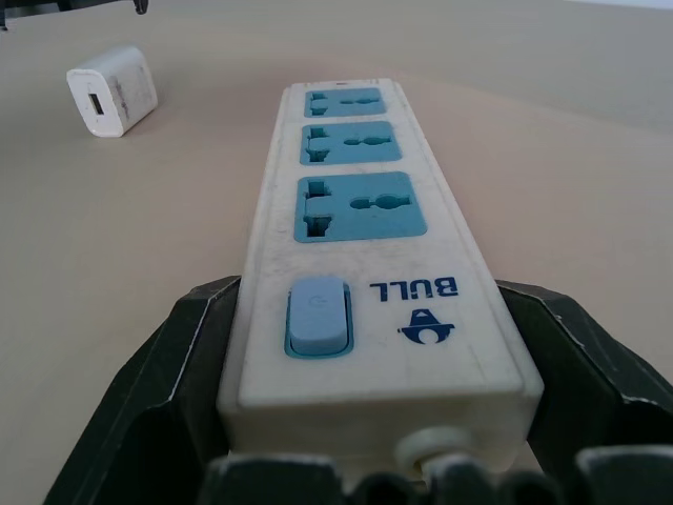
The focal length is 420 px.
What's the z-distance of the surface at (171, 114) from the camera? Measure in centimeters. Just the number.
26.9
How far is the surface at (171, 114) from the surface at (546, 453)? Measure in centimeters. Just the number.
27.4
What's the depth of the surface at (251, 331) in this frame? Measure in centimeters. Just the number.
7.6
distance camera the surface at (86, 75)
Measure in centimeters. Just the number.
21.8
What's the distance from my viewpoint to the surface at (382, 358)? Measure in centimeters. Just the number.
7.0
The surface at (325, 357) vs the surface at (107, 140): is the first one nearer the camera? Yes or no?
Yes.
